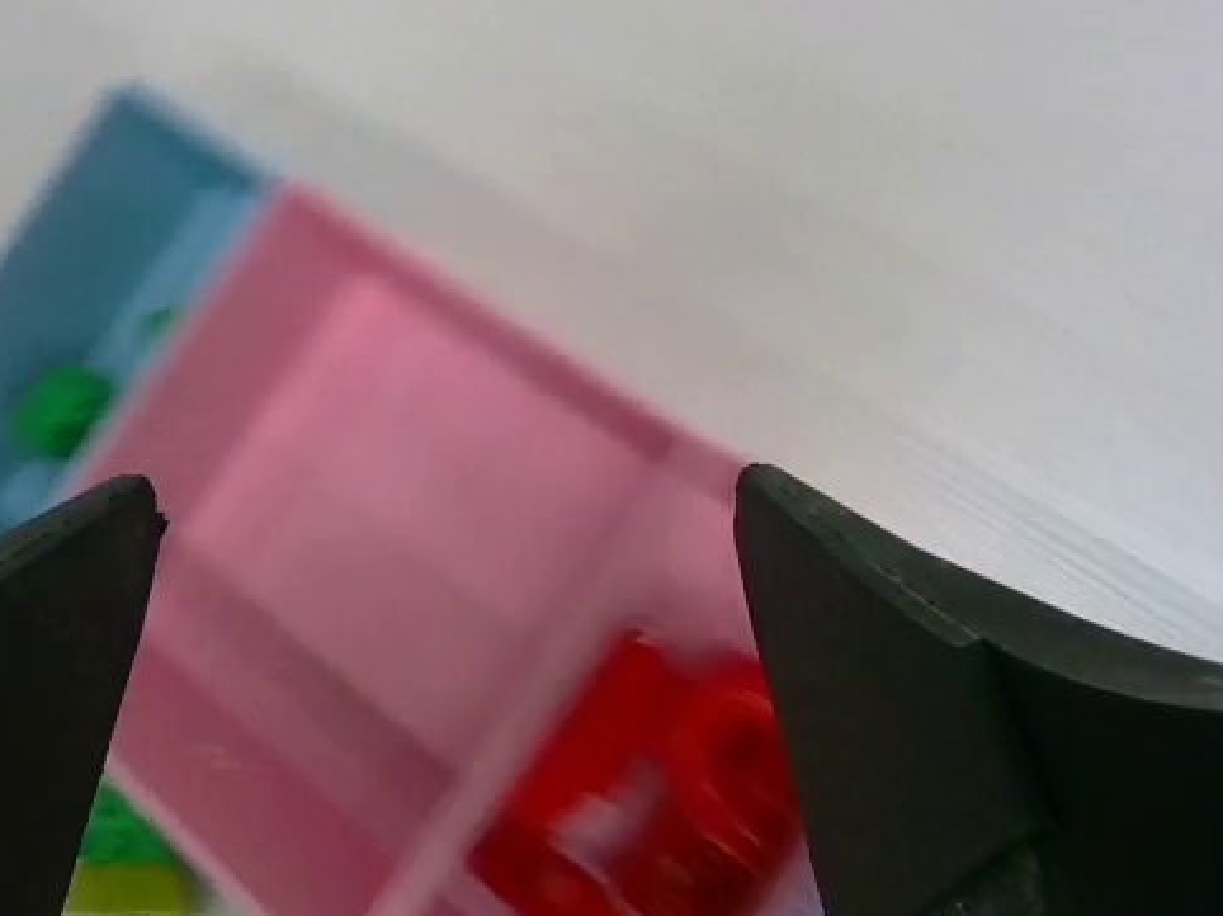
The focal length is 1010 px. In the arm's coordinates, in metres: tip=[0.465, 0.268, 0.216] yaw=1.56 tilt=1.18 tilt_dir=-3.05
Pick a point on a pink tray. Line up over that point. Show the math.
Pink tray: pixel (419, 513)
Spot straight below the gripper: (608, 583)
Error right in the picture ≈ -0.062 m
Error up in the picture ≈ 0.025 m
Picture right, in the arm's axes = (cos(yaw), sin(yaw)) = (cos(1.56), sin(1.56)) = (0.011, 1.000)
Picture up, in the arm's axes = (-sin(yaw), cos(yaw)) = (-1.000, 0.011)
Move = error right * picture right + error up * picture up = -0.062 * (0.011, 1.000) + 0.025 * (-1.000, 0.011) = (-0.026, -0.062) m
Target = tip + move = (0.465, 0.268) + (-0.026, -0.062) = (0.439, 0.206) m
Length of the move = sqrt((-0.026)^2 + (-0.062)^2) = 0.067 m
Lined up before the move (within 0.02 m)? 0.067 >= 0.02, so no
